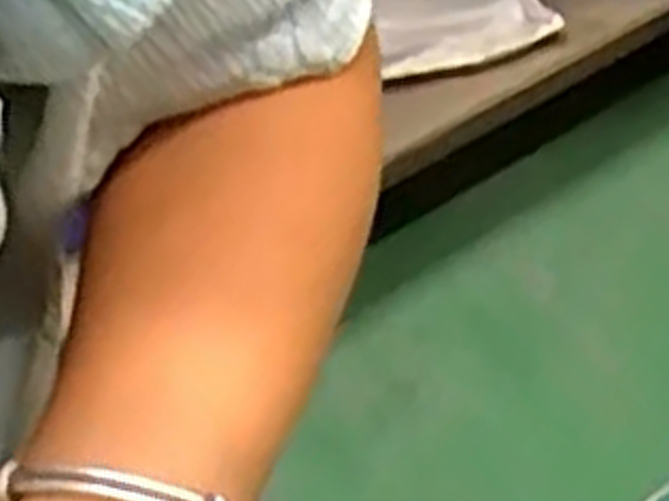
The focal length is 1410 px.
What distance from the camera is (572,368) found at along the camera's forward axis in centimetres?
122.2

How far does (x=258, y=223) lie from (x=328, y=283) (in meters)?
0.02

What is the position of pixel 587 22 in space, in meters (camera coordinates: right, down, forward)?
(0.223, -0.203, 1.231)

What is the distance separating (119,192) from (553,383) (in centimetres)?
90.3

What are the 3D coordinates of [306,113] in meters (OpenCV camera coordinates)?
(-0.007, -0.035, 0.363)

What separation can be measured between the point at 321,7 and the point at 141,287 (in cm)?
8.5

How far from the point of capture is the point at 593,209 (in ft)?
4.63

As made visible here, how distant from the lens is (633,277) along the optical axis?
132.1 centimetres

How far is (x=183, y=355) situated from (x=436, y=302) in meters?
1.01

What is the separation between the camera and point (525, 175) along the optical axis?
4.798 ft

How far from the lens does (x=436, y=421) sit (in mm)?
1183

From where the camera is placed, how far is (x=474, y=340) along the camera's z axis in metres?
1.28

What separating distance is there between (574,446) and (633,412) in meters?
0.07

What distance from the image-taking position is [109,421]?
12.69 inches

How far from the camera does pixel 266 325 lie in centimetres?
34.1

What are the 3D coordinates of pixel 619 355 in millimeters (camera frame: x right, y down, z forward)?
(252, 94, 1233)

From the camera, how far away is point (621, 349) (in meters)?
1.24
